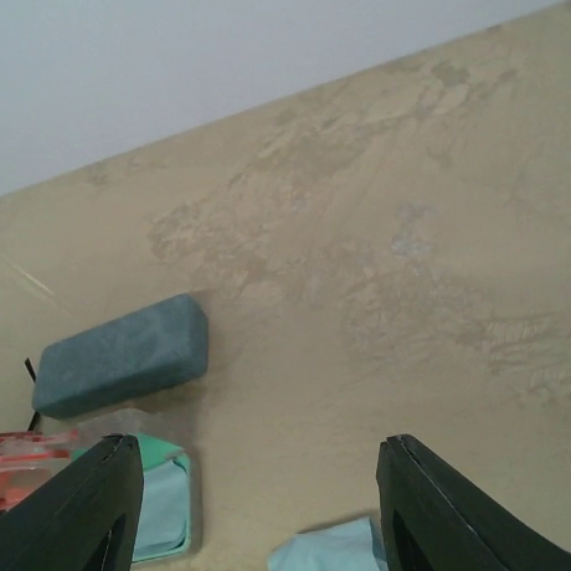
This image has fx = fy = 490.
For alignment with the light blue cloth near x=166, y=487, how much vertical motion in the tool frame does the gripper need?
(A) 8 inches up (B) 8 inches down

(B)

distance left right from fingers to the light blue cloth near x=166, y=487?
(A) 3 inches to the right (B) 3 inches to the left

(B)

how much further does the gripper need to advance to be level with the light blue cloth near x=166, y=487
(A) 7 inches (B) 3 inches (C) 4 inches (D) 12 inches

(A)

